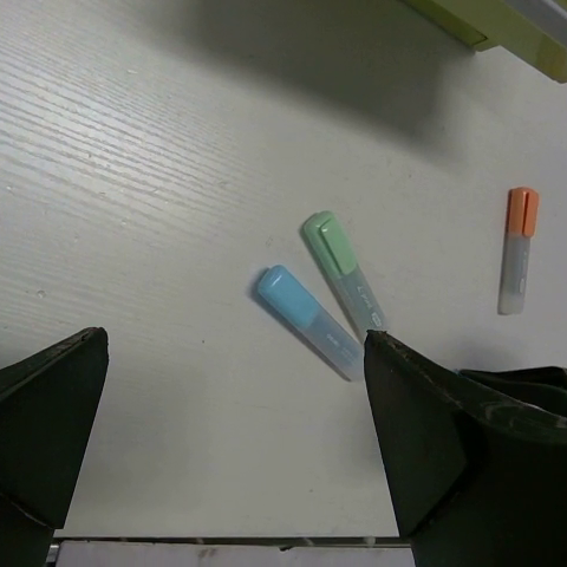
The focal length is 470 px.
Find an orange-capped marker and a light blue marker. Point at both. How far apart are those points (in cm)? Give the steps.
Orange-capped marker: at (519, 248), depth ≈ 42.6 cm
Light blue marker: at (304, 321), depth ≈ 30.8 cm
Gap across the image ≈ 22.1 cm
Depth gap = 42.6 - 30.8 = 11.8 cm
Distance = √(gap across the image² + depth gap²) = √(22.1² + 11.8²) = 25.1 cm
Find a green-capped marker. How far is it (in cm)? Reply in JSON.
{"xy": [344, 273], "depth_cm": 32.3}
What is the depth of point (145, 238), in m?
0.268
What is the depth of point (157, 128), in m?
0.265
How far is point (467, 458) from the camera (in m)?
0.078
